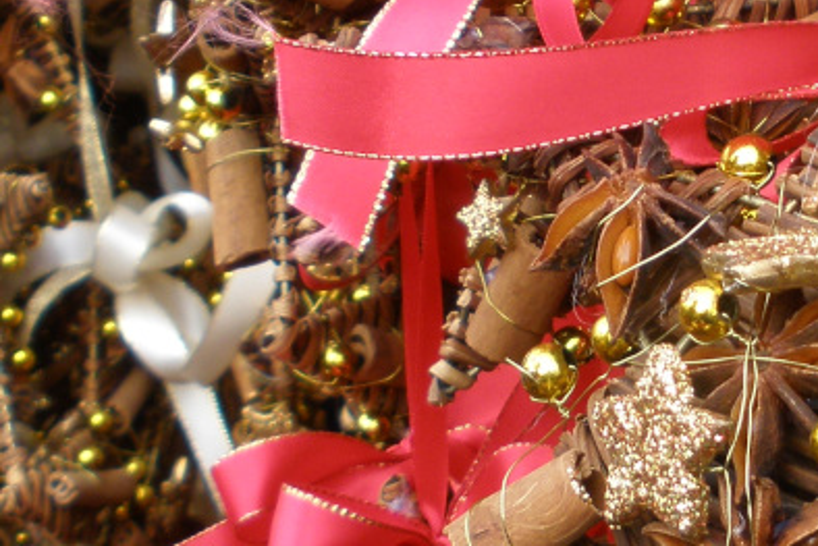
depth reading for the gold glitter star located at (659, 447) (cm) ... 29
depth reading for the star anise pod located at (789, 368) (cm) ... 30
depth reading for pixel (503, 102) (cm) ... 33
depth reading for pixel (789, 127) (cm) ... 35
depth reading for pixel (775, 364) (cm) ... 30
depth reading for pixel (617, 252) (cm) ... 32
